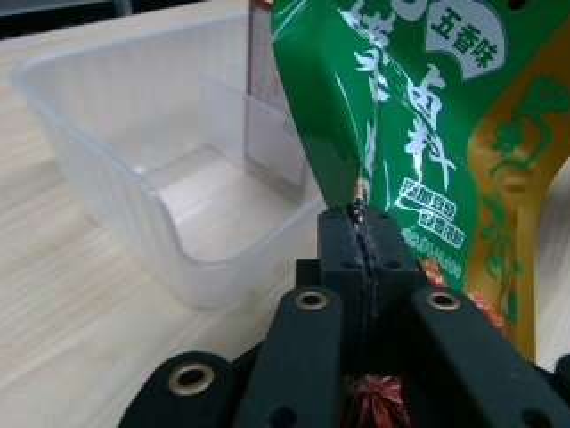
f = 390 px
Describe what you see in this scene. A dark gripper is at a packet printed with Chinese characters, which stands over a light wood-grain surface. To the left is an open, translucent plastic container with a lowered front edge. Another upright item with a pale face and reddish-brown edges is partly hidden behind the packet.
how far apart the pouch at (x=439, y=115) and the surface at (x=291, y=120)
Measure in m. 0.115
i need the depth for the pouch at (x=439, y=115)
Measure in m. 0.144
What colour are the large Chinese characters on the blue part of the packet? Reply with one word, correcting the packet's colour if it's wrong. Green
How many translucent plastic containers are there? There is one translucent plastic container.
the depth at the surface at (x=273, y=259) (m)? 0.226
I'm wondering how far the surface at (x=278, y=216) is from the surface at (x=157, y=409). Measure in m. 0.224
